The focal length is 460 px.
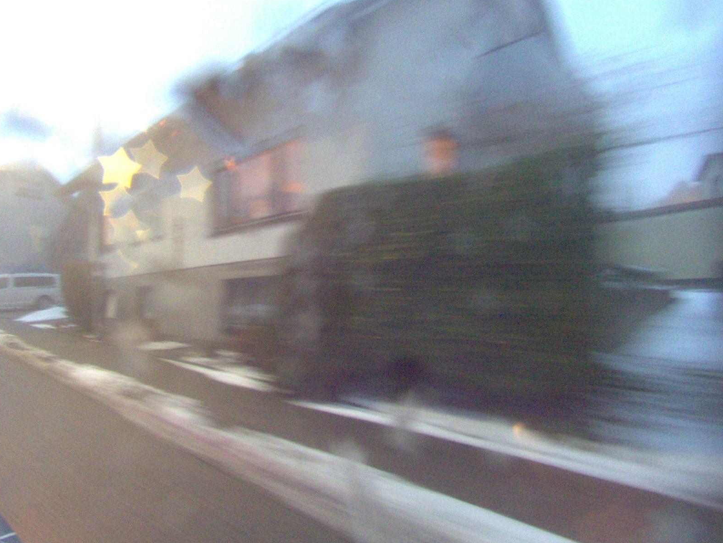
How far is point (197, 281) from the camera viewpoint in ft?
32.1

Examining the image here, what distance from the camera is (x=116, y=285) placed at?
12923 millimetres

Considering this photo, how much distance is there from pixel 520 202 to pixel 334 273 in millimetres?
2180

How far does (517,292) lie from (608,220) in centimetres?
82

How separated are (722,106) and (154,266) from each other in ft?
36.0

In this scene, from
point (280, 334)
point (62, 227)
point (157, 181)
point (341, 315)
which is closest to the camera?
point (341, 315)

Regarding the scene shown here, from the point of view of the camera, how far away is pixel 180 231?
403 inches

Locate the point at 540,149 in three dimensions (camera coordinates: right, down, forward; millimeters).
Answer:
(1452, -964, 3813)

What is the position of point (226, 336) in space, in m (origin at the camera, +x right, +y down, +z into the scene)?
(-2.72, 1.26, 9.00)

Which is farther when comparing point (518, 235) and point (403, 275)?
point (403, 275)

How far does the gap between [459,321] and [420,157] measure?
1552 mm

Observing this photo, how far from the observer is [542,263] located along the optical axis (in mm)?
3689

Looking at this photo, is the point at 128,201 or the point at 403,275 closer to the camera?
the point at 403,275

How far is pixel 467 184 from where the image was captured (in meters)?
4.19

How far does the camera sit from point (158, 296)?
11388mm

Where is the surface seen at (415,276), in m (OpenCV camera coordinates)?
(0.51, 0.04, 4.40)

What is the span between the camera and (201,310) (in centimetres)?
954

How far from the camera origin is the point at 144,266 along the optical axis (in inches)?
453

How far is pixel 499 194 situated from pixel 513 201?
0.47 feet

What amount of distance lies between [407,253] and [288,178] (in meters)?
4.43

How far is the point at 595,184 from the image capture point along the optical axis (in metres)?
3.47

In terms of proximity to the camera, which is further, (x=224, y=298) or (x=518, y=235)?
(x=224, y=298)

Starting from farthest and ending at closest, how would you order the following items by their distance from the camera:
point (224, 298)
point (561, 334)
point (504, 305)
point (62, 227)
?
point (62, 227), point (224, 298), point (504, 305), point (561, 334)
